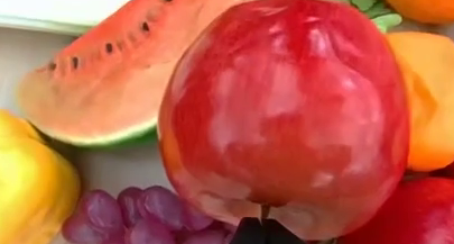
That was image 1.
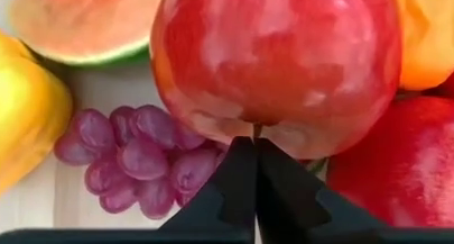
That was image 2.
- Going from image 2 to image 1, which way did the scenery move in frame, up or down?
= down
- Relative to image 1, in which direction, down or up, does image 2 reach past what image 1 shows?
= down
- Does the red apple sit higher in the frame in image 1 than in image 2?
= no
